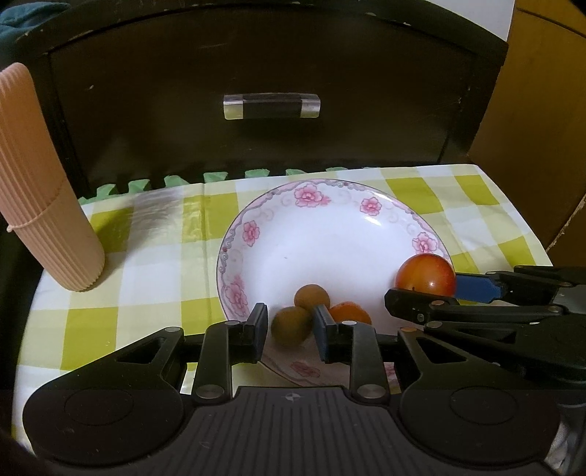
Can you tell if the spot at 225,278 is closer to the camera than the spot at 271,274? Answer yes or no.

yes

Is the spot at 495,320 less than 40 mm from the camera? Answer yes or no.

no

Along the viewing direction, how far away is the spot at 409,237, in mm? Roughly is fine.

227

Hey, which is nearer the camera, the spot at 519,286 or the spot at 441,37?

spot at 519,286

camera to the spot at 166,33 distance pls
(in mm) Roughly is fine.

163

